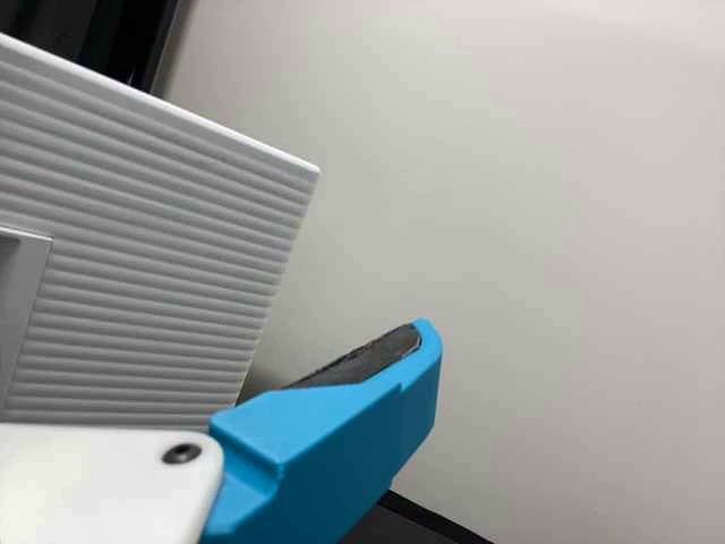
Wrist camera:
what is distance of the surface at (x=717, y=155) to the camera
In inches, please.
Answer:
32.0 in
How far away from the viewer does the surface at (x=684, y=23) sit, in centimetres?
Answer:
81.0 cm
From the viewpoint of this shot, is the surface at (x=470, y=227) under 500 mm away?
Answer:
no
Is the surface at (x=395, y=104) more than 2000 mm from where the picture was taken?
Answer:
no
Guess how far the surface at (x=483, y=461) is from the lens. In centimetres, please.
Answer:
92.4 cm
